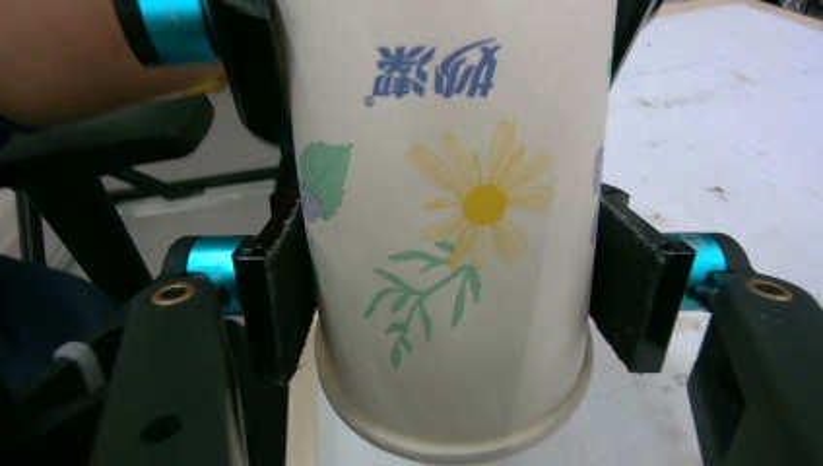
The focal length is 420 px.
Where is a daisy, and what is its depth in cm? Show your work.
Location: (482, 202)
Endpoints: (428, 208), (546, 186)
Size in the image = sqrt((546 - 428)^2 + (208 - 186)^2) = 120 px
Real size: about 2.0 cm
Distance = focal length * real size / size in the image = 420 * 2.0 / 120 = 7.0 cm
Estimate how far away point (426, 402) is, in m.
0.083
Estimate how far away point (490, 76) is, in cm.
6.4
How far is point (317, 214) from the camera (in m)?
0.079
